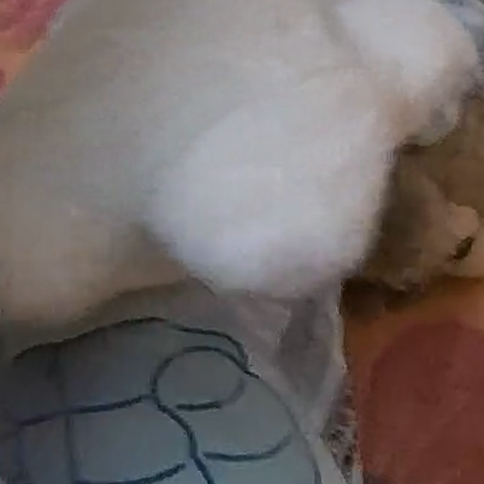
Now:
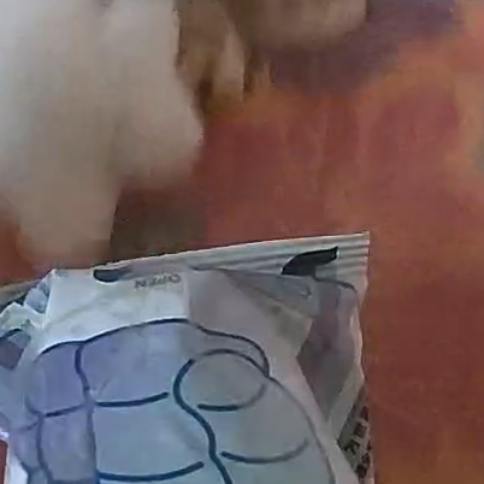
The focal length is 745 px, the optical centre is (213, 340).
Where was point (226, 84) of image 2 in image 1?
[482, 258]
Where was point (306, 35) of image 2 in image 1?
out of view
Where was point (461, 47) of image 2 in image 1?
out of view
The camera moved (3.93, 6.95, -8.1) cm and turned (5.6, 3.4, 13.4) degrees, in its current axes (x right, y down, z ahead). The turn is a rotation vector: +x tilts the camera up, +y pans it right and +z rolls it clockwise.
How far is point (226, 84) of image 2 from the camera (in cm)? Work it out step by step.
Match in image 1: (482, 258)
Lens distortion: too large to triangulate
Depth ≈ 23.4 cm
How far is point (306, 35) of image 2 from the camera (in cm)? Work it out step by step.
Match in image 1: out of view, so can't triangulate
Depth ≈ 26.2 cm
